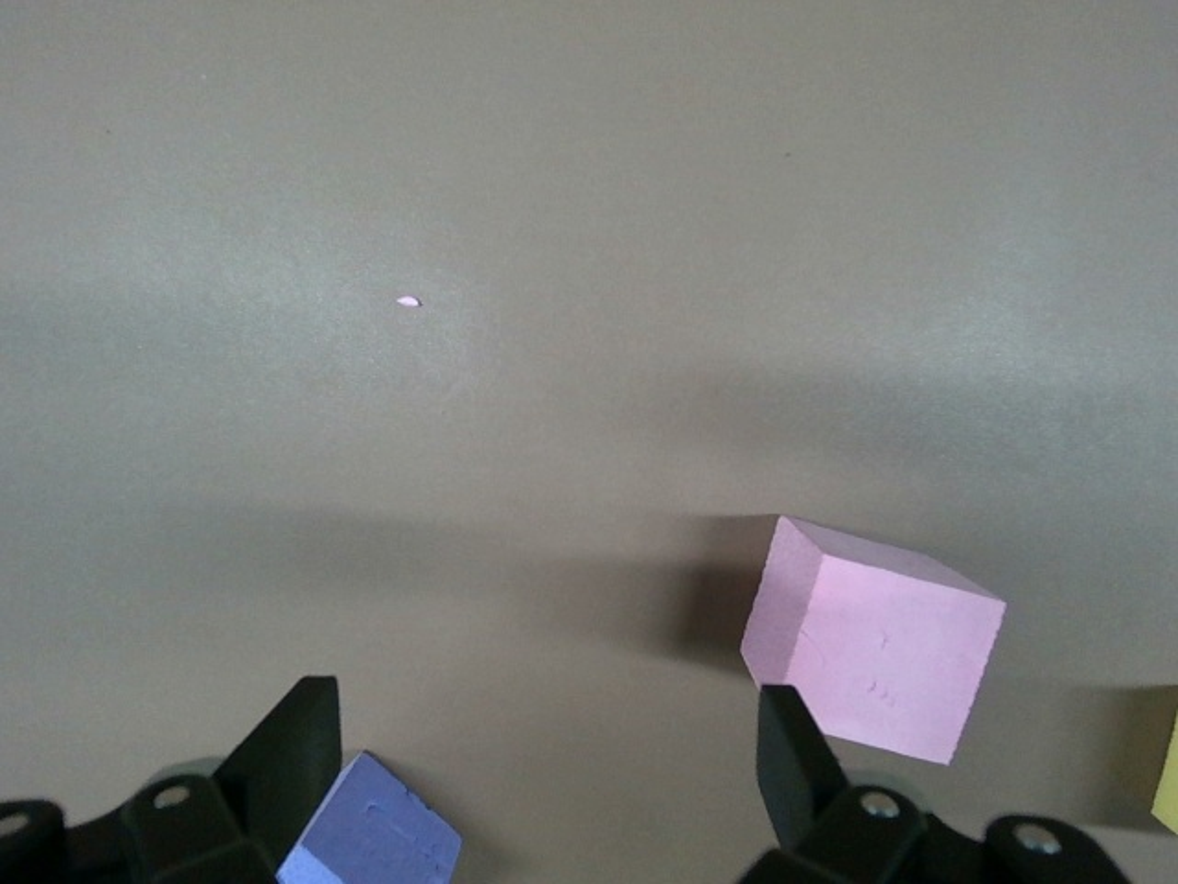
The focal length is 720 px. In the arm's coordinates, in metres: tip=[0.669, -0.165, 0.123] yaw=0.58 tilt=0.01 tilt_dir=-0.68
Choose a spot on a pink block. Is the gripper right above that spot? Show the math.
Pink block: at (877, 630)
Going straight down, the gripper lands at: (569, 573)
Error right in the picture ≈ 0.102 m
Error up in the picture ≈ -0.006 m
Picture right, in the arm's axes = (cos(yaw), sin(yaw)) = (cos(0.58), sin(0.58)) = (0.836, 0.548)
Picture up, in the arm's axes = (-sin(yaw), cos(yaw)) = (-0.548, 0.836)
Move = error right × picture right + error up × picture up = 0.102 × (0.836, 0.548) + (-0.006) × (-0.548, 0.836) = (0.089, 0.051) m
Goal = tip + move = (0.669, -0.165) + (0.089, 0.051) = (0.758, -0.114) m
Length of the move = √(0.089² + 0.051²) = 0.103 m
Lined up (within 0.02 m)? 0.103 ≥ 0.02, so no
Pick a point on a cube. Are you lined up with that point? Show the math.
Cube: at (370, 833)
Going straight down, the gripper lands at: (569, 573)
Error right in the picture ≈ -0.076 m
Error up in the picture ≈ -0.091 m
Picture right, in the arm's axes = (cos(yaw), sin(yaw)) = (cos(0.58), sin(0.58)) = (0.836, 0.548)
Picture up, in the arm's axes = (-sin(yaw), cos(yaw)) = (-0.548, 0.836)
Move = error right × picture right + error up × picture up = -0.076 × (0.836, 0.548) + (-0.091) × (-0.548, 0.836) = (-0.014, -0.118) m
Goal = tip + move = (0.669, -0.165) + (-0.014, -0.118) = (0.655, -0.283) m
Length of the move = √((-0.014)² + (-0.118)²) = 0.119 m
Lined up (within 0.02 m)? 0.119 ≥ 0.02, so no
